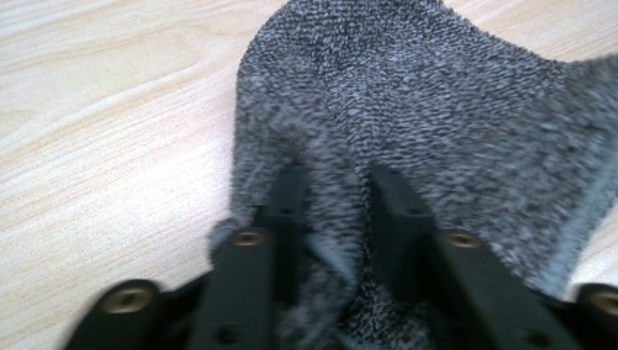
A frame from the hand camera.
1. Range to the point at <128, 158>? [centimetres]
12.7
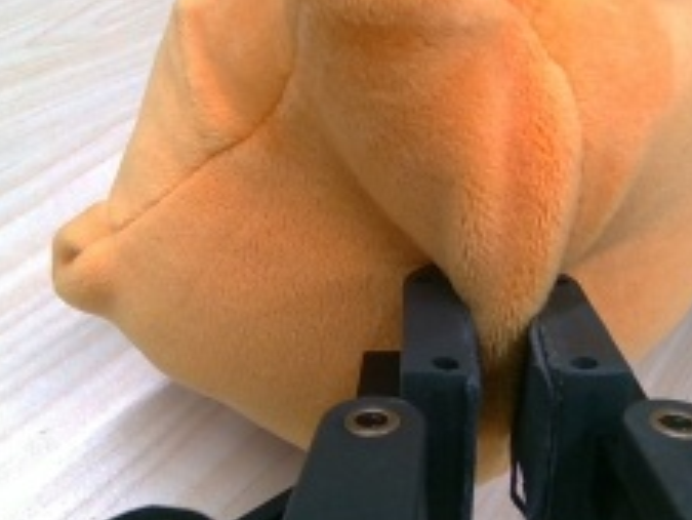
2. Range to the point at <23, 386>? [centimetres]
16.7
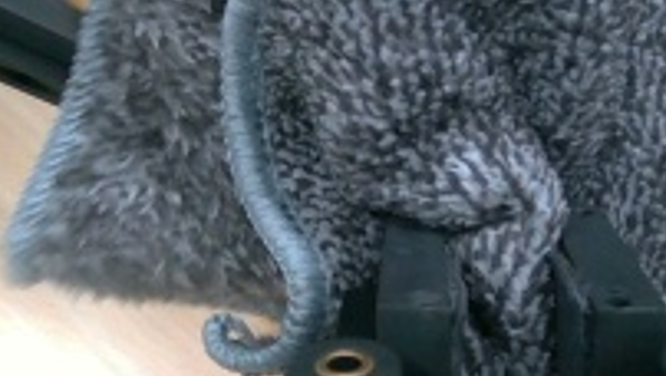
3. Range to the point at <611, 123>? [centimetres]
9.3
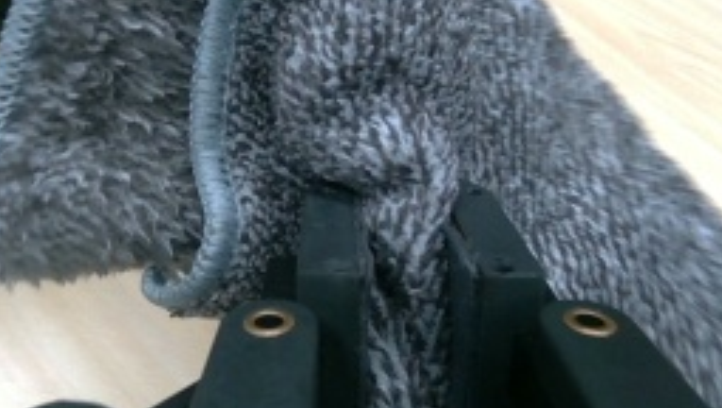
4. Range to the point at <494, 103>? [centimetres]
10.4
